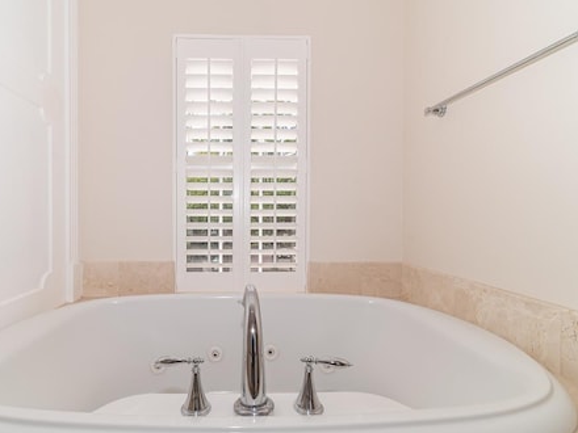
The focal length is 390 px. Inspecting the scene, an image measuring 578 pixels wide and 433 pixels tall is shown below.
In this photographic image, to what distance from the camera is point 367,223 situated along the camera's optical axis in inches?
71.5

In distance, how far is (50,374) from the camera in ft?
3.20

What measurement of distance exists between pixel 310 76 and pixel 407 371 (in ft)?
4.13

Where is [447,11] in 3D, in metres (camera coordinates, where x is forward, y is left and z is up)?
(1.47, -0.56, 0.74)

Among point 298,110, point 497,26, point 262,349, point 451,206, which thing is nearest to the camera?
point 262,349

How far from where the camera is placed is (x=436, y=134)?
1540 mm

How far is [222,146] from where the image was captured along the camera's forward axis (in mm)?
1706

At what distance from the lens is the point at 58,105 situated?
1.43 meters

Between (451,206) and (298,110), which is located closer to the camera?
(451,206)

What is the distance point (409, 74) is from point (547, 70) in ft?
2.63

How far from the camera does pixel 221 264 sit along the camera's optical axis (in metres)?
1.72

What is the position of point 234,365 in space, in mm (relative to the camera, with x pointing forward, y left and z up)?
(1380, 201, -534)

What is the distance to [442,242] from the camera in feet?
4.93

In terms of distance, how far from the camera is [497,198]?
1.20 meters

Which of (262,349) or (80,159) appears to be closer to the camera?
(262,349)

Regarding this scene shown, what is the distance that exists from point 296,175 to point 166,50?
805 millimetres

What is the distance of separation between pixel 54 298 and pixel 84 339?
1.00 ft

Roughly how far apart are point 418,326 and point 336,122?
3.13 ft

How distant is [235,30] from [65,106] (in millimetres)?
810

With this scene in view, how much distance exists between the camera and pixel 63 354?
1.07 meters

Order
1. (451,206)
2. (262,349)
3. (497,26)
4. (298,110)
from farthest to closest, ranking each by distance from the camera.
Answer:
(298,110) > (451,206) > (497,26) > (262,349)

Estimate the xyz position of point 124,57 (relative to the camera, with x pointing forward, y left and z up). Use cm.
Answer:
(163, 73, 71)
